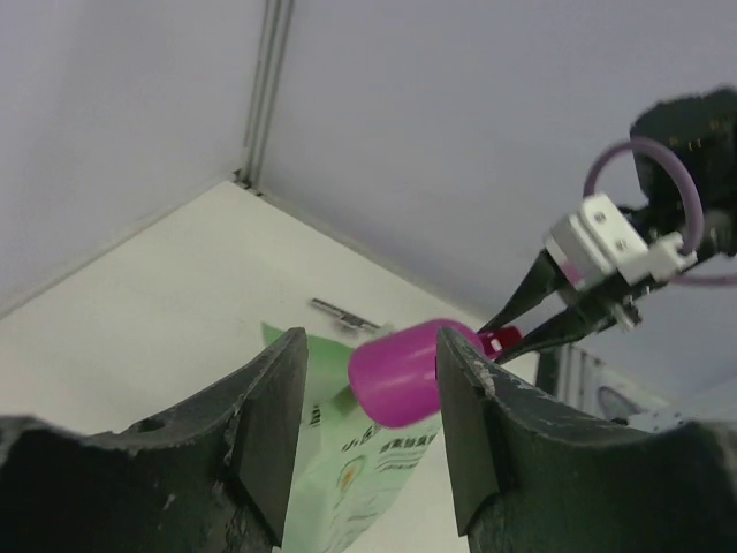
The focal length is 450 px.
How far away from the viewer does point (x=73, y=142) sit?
53 centimetres.

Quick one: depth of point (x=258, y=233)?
82 centimetres.

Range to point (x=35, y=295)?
59 centimetres.

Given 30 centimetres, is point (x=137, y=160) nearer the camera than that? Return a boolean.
False

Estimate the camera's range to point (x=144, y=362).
58 centimetres.

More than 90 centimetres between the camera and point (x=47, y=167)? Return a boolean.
False

